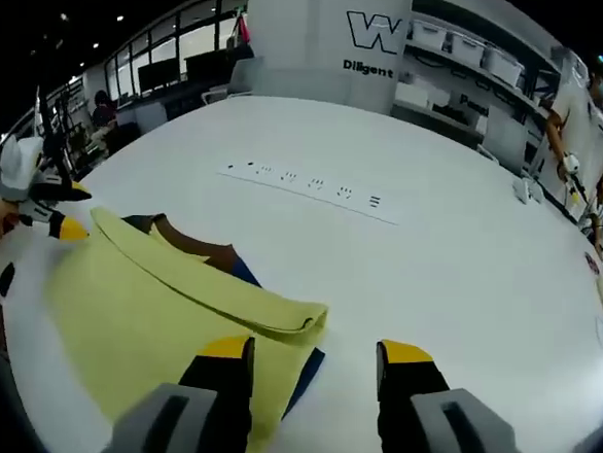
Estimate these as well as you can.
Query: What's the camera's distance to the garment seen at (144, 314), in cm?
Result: 14.6 cm.
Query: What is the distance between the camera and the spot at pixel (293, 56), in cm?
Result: 176.0 cm.
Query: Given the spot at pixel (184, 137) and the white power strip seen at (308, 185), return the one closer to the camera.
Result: The white power strip seen at (308, 185).
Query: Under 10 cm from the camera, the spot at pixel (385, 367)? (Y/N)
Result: Y.
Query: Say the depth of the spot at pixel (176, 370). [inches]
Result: 4.7 in.
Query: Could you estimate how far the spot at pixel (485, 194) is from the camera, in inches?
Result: 13.8 in.
